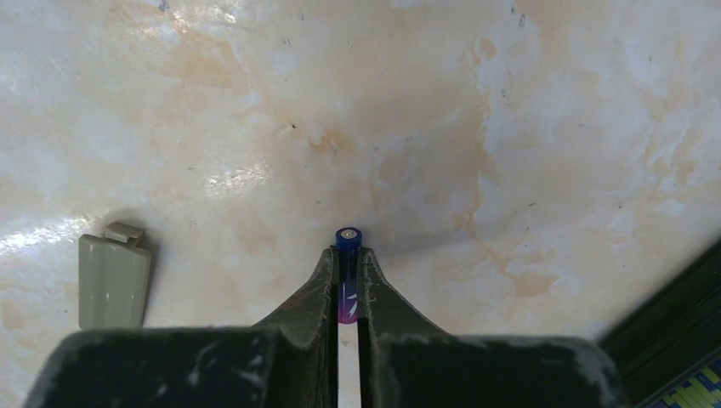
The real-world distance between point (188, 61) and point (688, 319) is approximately 8.8 in.
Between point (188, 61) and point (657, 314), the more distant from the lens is point (657, 314).
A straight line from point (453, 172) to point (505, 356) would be 4.4 in long.
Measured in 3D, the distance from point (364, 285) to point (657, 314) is 6.1 in.
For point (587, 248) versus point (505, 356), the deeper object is point (587, 248).
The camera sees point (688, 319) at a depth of 6.3 in.
